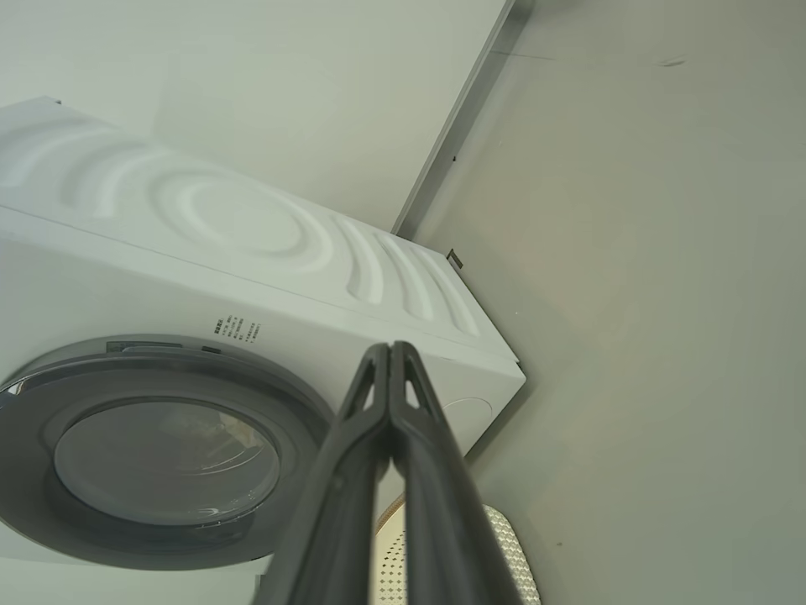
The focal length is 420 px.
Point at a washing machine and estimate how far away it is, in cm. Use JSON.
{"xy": [128, 309], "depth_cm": 42.4}
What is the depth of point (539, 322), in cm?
67.8
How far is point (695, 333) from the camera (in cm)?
45.6
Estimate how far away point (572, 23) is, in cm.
85.8
